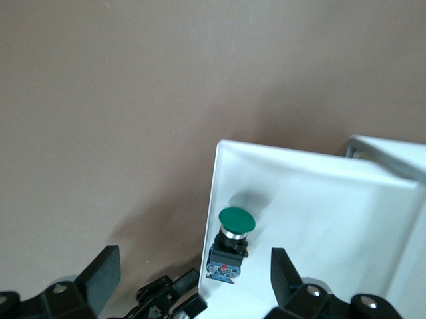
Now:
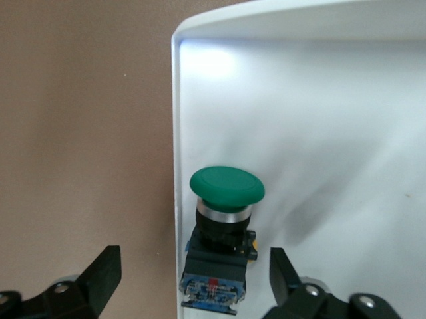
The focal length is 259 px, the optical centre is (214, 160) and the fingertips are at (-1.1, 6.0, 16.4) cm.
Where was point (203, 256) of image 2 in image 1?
[221, 253]
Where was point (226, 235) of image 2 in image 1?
[233, 244]
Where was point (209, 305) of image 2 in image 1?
[220, 278]
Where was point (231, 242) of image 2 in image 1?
[236, 248]
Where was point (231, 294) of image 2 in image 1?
[233, 273]
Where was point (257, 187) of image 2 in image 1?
[252, 223]
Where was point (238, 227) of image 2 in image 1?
[240, 241]
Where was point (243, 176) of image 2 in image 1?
[246, 216]
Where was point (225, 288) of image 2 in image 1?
[230, 270]
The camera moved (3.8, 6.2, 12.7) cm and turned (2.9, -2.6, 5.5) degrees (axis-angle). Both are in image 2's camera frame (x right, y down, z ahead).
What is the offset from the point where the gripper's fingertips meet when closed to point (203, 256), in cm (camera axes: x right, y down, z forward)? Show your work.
Same point in image 1: (221, 253)
Lens distortion: small
With the camera's turn undone = (221, 253) rotated by (-2.9, 2.6, -5.5) degrees = (243, 267)
Shift in x = 243 - 203 = 40 px
Pixels from centre = 243 - 214 = 29 px
Depth = (focal length * move right - pixels from centre * move ahead) / shift = (259 * 3.8 - 29 * 12.7) / 40 = (984.2 - 368.3) / 40 = 615.9 / 40 = 15.4 cm
Right of the camera = (x - centre x) * depth / focal length = (203 - 214) * 15.4 / 259 = -0.7 cm
Down from the camera = (y - centre y) * depth / focal length = (256 - 160) * 15.4 / 259 = 5.7 cm
From the fingertips = (right, down, depth) - fingertips = (-0.7, 5.7, 15.4) - (-1.1, 6.0, 16.4) = (0.4, -0.3, -1.0) cm
If I closed now, would that point be between the fingertips? yes
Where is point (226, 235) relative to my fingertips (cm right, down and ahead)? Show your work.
Same point in image 1: (233, 244)
Lens distortion: small
With the camera's turn undone = (233, 244) rotated by (-2.9, 2.6, -5.5) degrees = (254, 256)
Shift in x = 254 - 226 = 28 px
Pixels from centre = 254 - 214 = 40 px
Depth = (focal length * move right - pixels from centre * move ahead) / shift = (259 * 3.8 - 40 * 12.7) / 28 = (984.2 - 508) / 28 = 476.2 / 28 = 17.0 cm
Right of the camera = (x - centre x) * depth / focal length = (226 - 214) * 17.0 / 259 = 0.8 cm
Down from the camera = (y - centre y) * depth / focal length = (235 - 160) * 17.0 / 259 = 4.9 cm
From the fingertips = (right, down, depth) - fingertips = (0.8, 4.9, 17.0) - (-1.1, 6.0, 16.4) = (1.9, -1.1, 0.6) cm
If I closed now, would that point be between the fingertips? maybe
